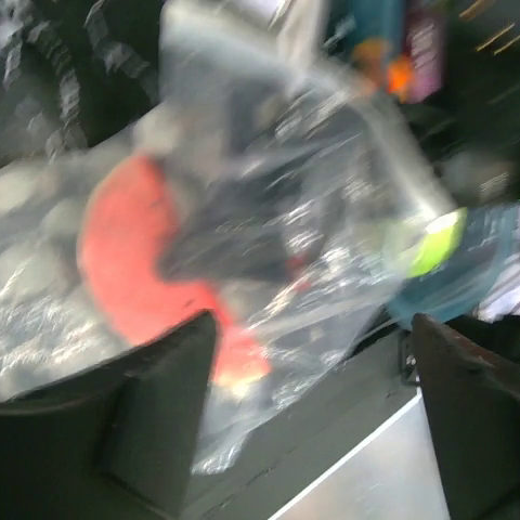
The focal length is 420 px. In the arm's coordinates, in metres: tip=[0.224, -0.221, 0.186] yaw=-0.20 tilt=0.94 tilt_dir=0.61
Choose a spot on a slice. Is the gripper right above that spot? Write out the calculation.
Slice: pixel (130, 255)
Where the gripper would land: (168, 259)
Gap right in the image ≈ -0.014 m
Gap up in the image ≈ 0.001 m
Image right, in the arm's axes = (cos(yaw), sin(yaw)) = (cos(-0.20), sin(-0.20)) = (0.980, -0.199)
Image up, in the arm's axes = (-sin(yaw), cos(yaw)) = (0.199, 0.980)
Move = gap right × image right + gap up × image up = -0.014 × (0.980, -0.199) + 0.001 × (0.199, 0.980) = (-0.014, 0.004) m
New position = tip + move = (0.224, -0.221) + (-0.014, 0.004) = (0.210, -0.217) m
Distance to move = √((-0.014)² + 0.004²) = 0.015 m
Lined up (within 0.02 m)? 0.015 < 0.02, so yes
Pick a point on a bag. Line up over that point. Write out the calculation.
Bag: pixel (299, 195)
Where the gripper would land: (168, 259)
Gap right in the image ≈ 0.034 m
Gap up in the image ≈ 0.038 m
Image right, in the arm's axes = (cos(yaw), sin(yaw)) = (cos(-0.20), sin(-0.20)) = (0.980, -0.199)
Image up, in the arm's axes = (-sin(yaw), cos(yaw)) = (0.199, 0.980)
Move = gap right × image right + gap up × image up = 0.034 × (0.980, -0.199) + 0.038 × (0.199, 0.980) = (0.041, 0.030) m
New position = tip + move = (0.224, -0.221) + (0.041, 0.030) = (0.265, -0.191) m
Distance to move = √(0.041² + 0.030²) = 0.051 m
Lined up to begin with (within 0.02 m)? 0.051 ≥ 0.02, so no
